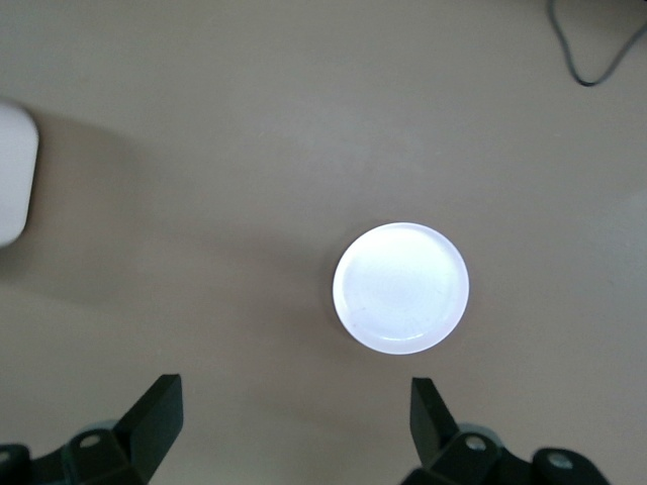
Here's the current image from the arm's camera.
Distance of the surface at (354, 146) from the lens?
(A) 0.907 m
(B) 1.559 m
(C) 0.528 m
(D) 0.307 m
C
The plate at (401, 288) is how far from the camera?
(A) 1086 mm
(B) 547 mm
B
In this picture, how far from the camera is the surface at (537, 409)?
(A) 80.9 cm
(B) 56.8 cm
B
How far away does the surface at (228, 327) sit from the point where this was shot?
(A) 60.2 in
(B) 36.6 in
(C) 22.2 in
C
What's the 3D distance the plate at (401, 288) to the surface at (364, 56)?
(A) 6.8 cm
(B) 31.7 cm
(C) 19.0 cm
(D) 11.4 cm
B
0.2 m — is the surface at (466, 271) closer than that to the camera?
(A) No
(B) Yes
A
